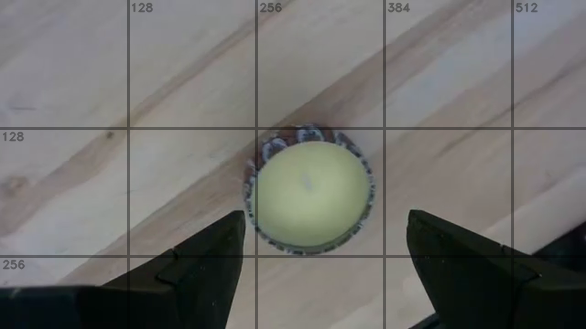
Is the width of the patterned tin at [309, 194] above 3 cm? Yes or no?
Yes.
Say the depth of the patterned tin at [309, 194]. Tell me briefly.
It's roughly 14.0 cm from the lens.
